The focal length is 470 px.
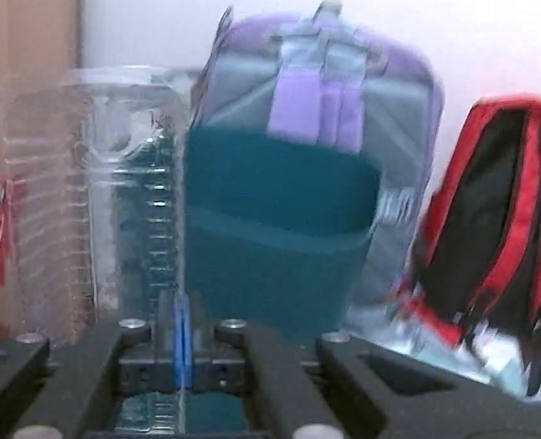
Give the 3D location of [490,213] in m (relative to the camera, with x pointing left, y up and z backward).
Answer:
(-0.332, 0.005, -0.656)

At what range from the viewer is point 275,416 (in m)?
0.066

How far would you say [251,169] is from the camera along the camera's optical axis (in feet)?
1.808

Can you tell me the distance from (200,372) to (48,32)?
82.4 cm

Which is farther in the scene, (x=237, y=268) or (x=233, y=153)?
(x=233, y=153)

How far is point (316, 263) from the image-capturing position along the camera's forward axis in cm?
33.3

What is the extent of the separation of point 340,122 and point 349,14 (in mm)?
258

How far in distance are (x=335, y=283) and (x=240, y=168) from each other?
9.51 inches

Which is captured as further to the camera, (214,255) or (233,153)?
(233,153)

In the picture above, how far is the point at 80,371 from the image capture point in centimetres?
7.4

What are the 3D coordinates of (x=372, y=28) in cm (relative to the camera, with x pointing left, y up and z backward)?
(-17.0, 29.5, -69.5)

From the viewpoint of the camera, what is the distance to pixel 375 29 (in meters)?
0.694

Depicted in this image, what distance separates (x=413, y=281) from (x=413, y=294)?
0.021 metres

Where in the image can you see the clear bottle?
[88,197]

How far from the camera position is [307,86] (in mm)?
543

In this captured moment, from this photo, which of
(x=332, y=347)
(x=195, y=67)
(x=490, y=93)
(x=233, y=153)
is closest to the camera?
(x=332, y=347)

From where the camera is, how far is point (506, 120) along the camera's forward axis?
2.052 ft

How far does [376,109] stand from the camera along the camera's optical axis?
547 mm
